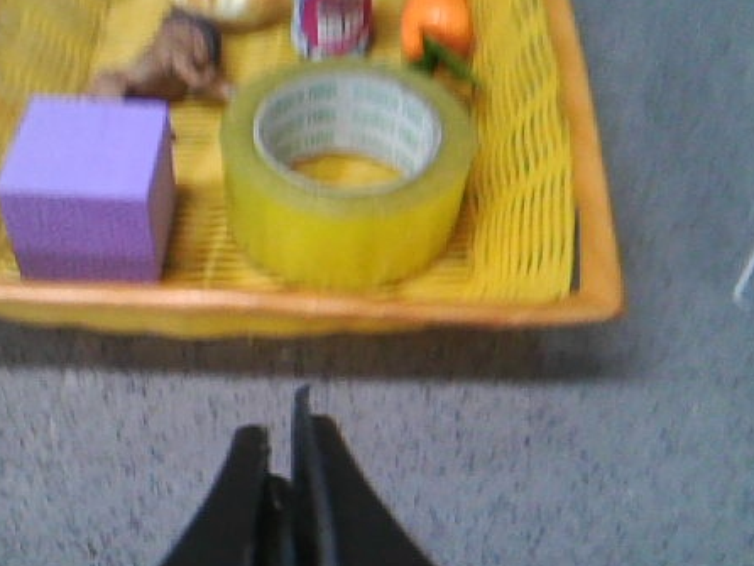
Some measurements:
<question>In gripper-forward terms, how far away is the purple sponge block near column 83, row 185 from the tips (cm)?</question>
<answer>22.0cm.</answer>
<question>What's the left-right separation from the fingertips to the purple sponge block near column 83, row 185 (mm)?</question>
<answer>Left by 79mm.</answer>
